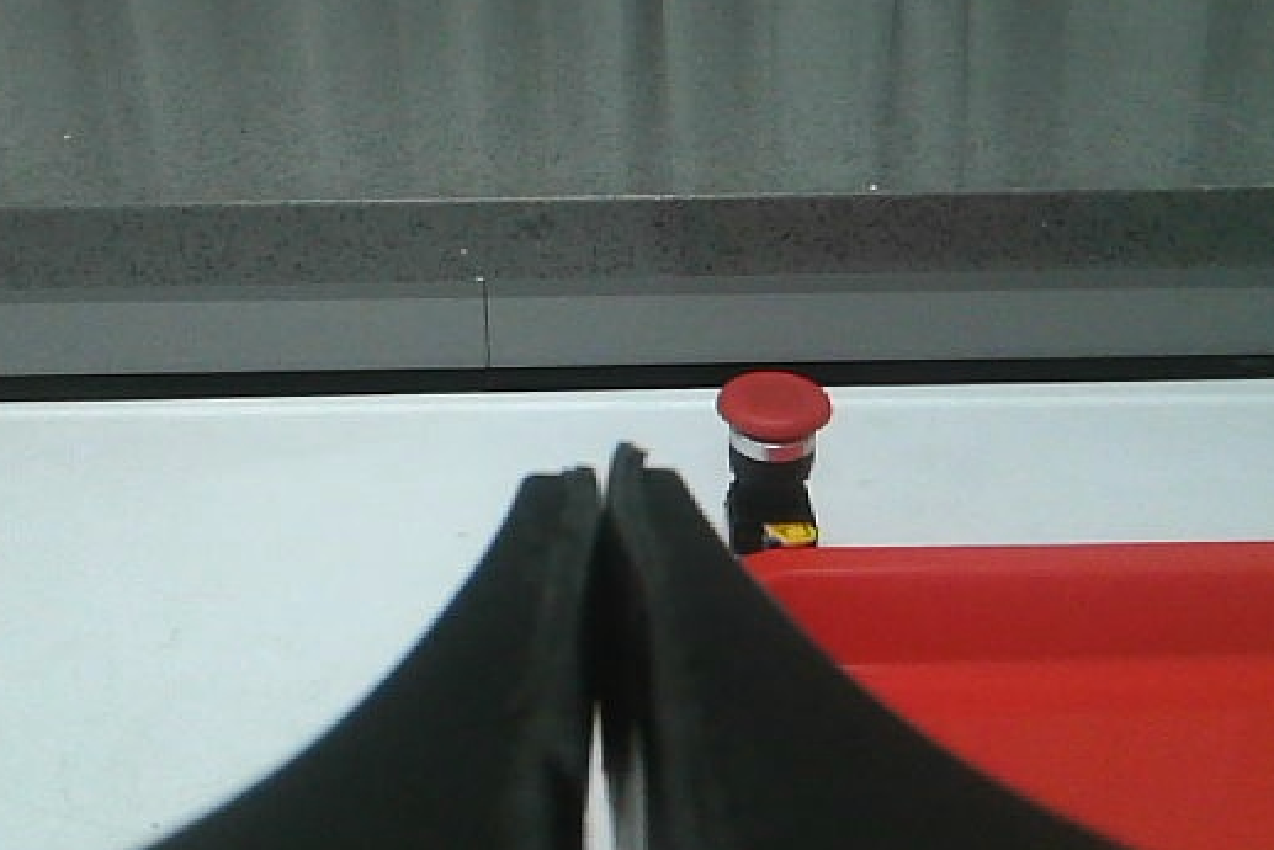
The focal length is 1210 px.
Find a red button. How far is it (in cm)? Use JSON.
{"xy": [770, 405], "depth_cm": 40.0}
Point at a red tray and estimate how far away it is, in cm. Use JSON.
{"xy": [1179, 693], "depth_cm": 37.8}
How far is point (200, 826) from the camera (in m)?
0.06
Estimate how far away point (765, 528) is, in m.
0.41
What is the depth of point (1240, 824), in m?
0.33
